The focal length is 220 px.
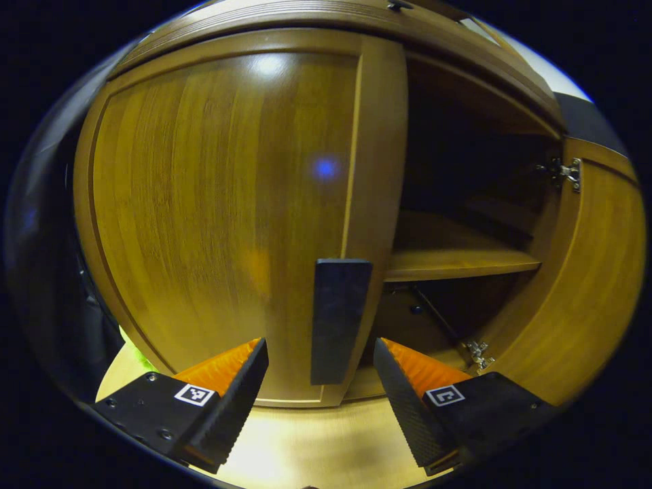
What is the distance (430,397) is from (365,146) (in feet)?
0.487

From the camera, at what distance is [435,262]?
17.3 centimetres

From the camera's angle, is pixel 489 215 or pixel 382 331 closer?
pixel 489 215

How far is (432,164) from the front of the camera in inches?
15.05

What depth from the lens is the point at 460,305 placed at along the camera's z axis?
0.362 m

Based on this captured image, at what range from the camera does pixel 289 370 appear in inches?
7.71

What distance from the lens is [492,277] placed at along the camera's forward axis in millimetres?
286

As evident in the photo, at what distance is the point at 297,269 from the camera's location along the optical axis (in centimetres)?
14.5

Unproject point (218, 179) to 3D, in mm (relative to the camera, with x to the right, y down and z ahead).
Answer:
(-64, -44, 113)

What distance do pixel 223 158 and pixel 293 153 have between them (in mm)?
42

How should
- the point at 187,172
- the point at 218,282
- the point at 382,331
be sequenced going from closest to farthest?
the point at 187,172 < the point at 218,282 < the point at 382,331

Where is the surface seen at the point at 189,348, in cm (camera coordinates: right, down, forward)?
(-14.3, 12.3, 17.1)

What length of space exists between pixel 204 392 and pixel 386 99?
0.198 metres

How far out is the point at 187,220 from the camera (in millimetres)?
120

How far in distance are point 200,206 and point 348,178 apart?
94mm

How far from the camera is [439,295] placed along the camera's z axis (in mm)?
435

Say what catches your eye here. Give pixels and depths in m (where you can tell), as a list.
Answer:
- shelf (452,254): 0.195 m
- dark upright handle (335,319)

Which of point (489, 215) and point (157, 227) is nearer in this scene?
point (157, 227)
